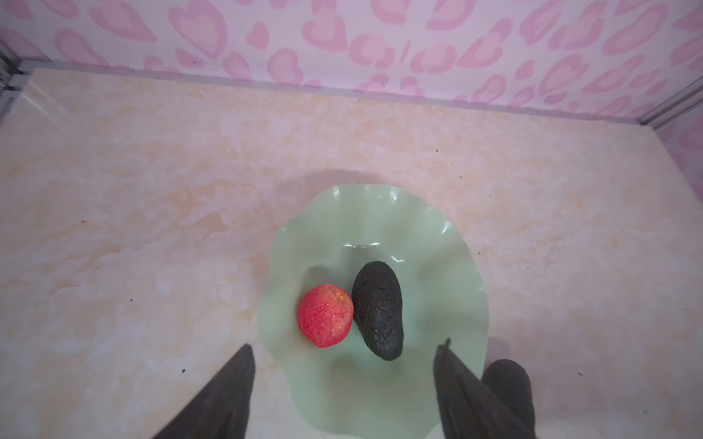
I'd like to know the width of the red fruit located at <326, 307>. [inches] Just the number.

2

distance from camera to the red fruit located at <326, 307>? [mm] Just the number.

228

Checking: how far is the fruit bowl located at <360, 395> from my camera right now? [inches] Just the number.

9

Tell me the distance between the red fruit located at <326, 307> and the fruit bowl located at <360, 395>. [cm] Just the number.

8

